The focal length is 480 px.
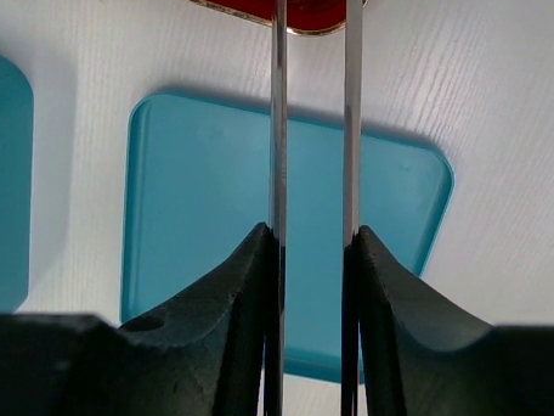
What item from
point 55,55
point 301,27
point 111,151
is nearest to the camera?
point 301,27

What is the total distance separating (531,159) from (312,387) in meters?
0.226

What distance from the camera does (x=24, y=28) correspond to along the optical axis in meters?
0.257

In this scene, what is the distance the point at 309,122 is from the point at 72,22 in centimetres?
13.5

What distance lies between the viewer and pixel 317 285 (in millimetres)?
318

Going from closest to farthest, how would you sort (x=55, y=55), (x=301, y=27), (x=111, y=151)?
(x=301, y=27), (x=55, y=55), (x=111, y=151)

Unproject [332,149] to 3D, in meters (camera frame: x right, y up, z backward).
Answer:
(0.032, 0.034, -0.270)

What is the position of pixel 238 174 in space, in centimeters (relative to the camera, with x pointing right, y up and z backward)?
(-2.2, 2.0, -28.4)

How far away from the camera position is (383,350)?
70 mm

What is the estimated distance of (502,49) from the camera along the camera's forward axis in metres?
0.233

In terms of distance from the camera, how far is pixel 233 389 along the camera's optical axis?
0.077 m

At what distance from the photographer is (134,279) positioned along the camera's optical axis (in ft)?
1.087

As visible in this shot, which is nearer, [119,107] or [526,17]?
[526,17]

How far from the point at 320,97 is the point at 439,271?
0.139m

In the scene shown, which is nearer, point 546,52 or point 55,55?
point 546,52

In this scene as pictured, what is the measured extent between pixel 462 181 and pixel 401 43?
0.296ft

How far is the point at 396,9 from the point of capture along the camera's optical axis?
0.755 feet

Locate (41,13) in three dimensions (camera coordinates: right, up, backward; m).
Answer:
(-0.122, 0.101, -0.252)

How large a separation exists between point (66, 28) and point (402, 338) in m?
0.254

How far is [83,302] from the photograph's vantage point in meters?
0.347

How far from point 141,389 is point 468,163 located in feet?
0.834

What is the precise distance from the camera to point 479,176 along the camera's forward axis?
0.269m

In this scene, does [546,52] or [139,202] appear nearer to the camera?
[546,52]
